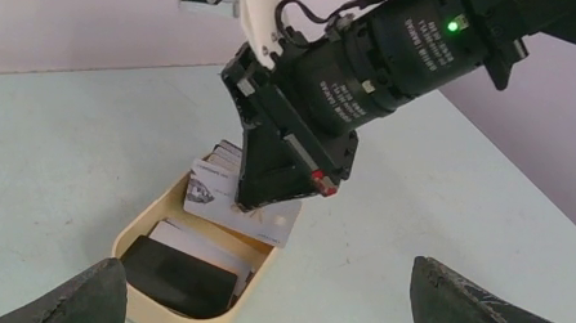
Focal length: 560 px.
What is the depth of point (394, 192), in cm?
62.4
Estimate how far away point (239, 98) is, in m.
0.34
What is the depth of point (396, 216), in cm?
59.6
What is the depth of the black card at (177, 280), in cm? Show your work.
Physical span ≈ 9.1 cm
Opposite edges: (120, 256), (229, 303)
Span in the image = √((229 − 120)² + (303 − 256)²) = 119 px
Distance = focal length × physical span / span in the image = 560 × 9.1 / 119 = 42.8 cm
